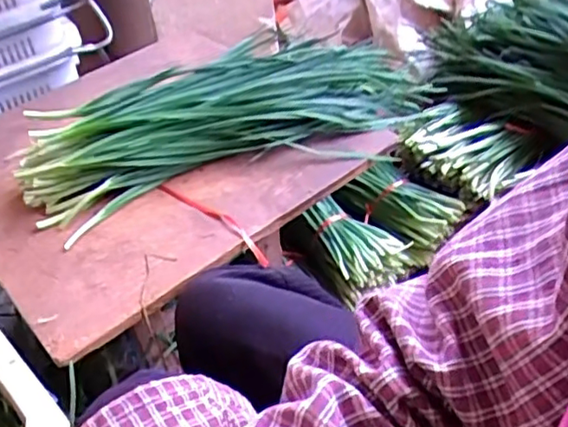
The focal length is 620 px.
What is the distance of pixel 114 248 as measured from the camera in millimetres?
598

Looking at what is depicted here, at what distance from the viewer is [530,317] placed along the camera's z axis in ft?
0.837

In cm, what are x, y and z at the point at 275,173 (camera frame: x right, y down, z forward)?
(-0.9, -4.2, 65.1)

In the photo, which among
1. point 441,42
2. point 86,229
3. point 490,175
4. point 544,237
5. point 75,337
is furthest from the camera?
point 441,42

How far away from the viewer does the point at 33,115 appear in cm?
64.7

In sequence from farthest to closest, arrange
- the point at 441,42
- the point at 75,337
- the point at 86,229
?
the point at 441,42 → the point at 86,229 → the point at 75,337

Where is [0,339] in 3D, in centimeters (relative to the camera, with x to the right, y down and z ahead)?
(-24.8, 11.0, 53.5)

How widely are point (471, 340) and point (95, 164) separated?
44.7cm

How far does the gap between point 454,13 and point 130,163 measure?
2.376ft

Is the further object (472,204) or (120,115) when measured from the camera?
(472,204)

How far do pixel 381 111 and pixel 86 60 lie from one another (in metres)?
0.530

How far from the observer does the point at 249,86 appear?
2.246ft

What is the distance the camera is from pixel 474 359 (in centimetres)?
28.8

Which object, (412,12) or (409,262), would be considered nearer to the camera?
(409,262)

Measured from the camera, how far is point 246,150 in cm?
66.2

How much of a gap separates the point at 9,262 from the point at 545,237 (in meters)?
0.496

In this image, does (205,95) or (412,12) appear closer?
(205,95)

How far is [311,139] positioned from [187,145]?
5.41 inches

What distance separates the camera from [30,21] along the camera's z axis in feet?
2.967

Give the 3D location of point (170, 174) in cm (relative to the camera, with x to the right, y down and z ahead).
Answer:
(-12.1, -4.1, 65.2)

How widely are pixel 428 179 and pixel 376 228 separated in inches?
5.00

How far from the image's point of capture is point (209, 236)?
23.47 inches

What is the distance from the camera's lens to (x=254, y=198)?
24.59 inches
